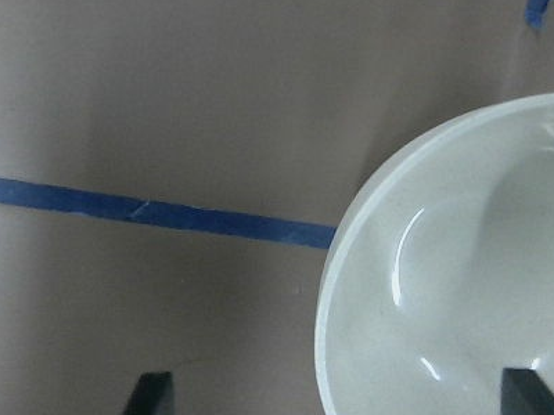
Point [291, 6] sits 236 mm from the camera.
Judging by eye, point [245, 403] is 278 mm from the camera.
In this photo, of point [544, 310] and point [32, 29], the more distant one is point [544, 310].
